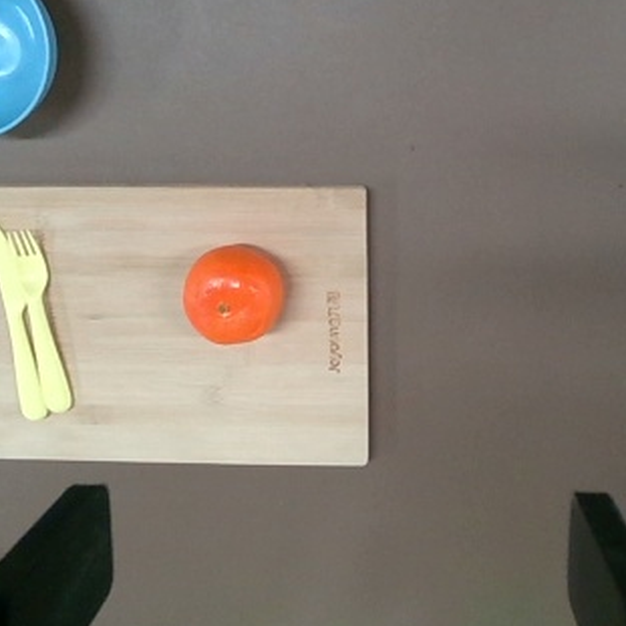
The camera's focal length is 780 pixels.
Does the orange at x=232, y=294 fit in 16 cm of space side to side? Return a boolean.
True
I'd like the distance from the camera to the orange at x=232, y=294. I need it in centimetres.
57.2 cm.
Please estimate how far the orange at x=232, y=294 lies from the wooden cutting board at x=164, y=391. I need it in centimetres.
13.8 cm.
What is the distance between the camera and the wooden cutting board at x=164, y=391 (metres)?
0.651 m.
